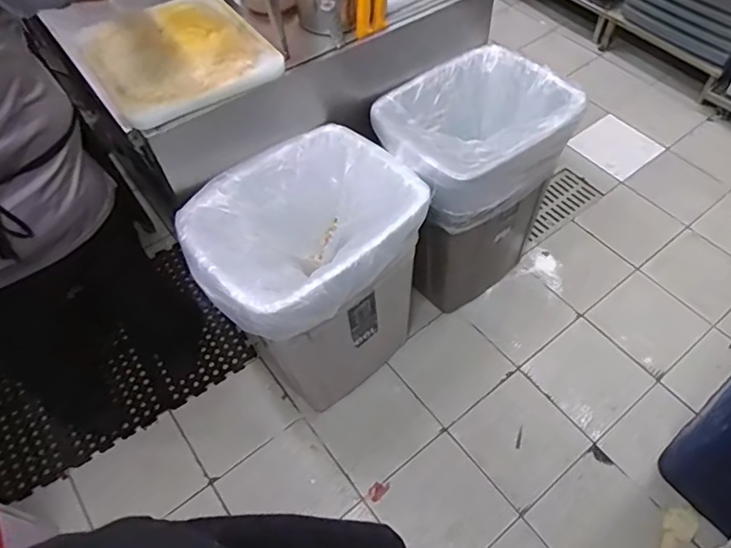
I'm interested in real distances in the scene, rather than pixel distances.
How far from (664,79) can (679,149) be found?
44.0 cm

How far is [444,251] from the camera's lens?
1.457 meters

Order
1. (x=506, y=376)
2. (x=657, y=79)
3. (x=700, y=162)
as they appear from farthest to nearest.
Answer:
(x=657, y=79)
(x=700, y=162)
(x=506, y=376)

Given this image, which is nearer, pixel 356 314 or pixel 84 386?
pixel 356 314

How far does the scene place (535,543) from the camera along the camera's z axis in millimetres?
1346

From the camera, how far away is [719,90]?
2.100 metres

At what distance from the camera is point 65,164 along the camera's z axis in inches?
38.31

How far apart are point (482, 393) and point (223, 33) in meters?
1.192

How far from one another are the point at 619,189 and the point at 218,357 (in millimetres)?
1626

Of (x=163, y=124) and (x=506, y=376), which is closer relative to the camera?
(x=163, y=124)

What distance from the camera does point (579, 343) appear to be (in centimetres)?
165.7

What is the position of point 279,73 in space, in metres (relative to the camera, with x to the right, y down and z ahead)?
(-0.184, -0.435, 1.153)

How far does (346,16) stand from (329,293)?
63.4 centimetres

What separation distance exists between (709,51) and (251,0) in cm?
189.2

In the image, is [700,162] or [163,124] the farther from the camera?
[700,162]

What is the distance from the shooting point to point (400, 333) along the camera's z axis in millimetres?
1642

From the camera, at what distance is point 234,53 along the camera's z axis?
3.879 ft

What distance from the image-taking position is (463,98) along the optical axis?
4.867 ft

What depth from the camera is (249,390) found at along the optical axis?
1667mm

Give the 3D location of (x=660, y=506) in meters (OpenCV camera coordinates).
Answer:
(0.787, 0.620, 1.343)

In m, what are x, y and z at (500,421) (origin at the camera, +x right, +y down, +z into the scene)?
(0.402, 0.439, 1.535)

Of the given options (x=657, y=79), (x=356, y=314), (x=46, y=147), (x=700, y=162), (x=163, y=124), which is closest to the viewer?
(x=46, y=147)

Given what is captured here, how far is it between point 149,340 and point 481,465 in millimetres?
1126
